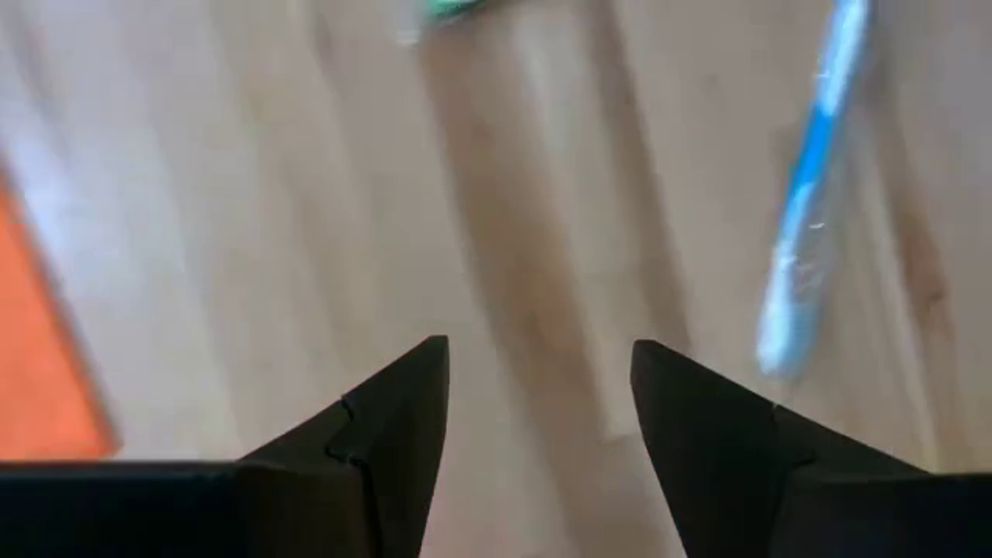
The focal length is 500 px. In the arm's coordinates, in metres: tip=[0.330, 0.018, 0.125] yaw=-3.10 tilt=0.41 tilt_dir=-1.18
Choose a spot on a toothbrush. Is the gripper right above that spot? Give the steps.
Toothbrush: pixel (797, 279)
Spot straight below the gripper: (563, 336)
Offset right in the picture ~ 0.101 m
Offset up in the picture ~ 0.025 m
Picture right, in the arm's axes = (cos(yaw), sin(yaw)) = (cos(-3.10), sin(-3.10)) = (-0.999, -0.042)
Picture up, in the arm's axes = (-sin(yaw), cos(yaw)) = (0.042, -0.999)
Move = offset right * picture right + offset up * picture up = 0.101 * (-0.999, -0.042) + 0.025 * (0.042, -0.999) = (-0.100, -0.029) m
New position = tip + move = (0.330, 0.018) + (-0.100, -0.029) = (0.230, -0.011) m
Distance to move = sqrt((-0.100)**2 + (-0.029)**2) = 0.104 m
Lined up (within 0.02 m)? 0.104 >= 0.02, so no
